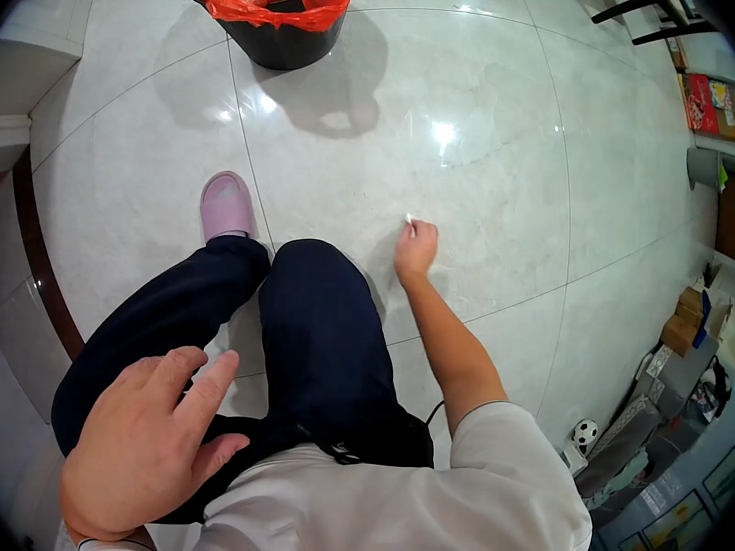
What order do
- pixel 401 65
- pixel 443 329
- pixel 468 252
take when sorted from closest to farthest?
pixel 443 329, pixel 401 65, pixel 468 252

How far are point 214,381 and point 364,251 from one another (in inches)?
18.74

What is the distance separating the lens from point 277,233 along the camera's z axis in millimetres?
557

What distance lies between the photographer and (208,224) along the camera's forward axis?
19.23 inches

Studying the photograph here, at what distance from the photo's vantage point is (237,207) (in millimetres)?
490

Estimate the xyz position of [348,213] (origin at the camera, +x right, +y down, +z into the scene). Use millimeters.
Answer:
(-38, -126, 564)

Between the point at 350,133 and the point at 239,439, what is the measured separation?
0.531m

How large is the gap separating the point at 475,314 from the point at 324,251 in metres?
0.480

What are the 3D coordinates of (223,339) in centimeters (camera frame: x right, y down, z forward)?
(-35.5, 16.0, 62.1)

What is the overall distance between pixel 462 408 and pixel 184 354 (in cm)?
33.9

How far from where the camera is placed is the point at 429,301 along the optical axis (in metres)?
0.471

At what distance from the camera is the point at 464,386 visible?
352 mm

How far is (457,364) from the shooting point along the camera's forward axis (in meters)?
0.375

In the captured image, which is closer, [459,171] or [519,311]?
[459,171]

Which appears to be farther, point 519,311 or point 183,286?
point 519,311

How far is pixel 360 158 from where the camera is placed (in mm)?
530

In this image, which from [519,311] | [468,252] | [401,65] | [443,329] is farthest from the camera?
[519,311]

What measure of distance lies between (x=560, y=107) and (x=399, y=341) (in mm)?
779

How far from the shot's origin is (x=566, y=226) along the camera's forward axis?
2.170ft

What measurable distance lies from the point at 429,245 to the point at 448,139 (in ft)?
0.799

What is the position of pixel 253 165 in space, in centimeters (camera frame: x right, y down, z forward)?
(-22.6, -22.0, 49.9)

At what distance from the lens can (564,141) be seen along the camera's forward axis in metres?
0.572

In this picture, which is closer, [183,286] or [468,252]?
[183,286]
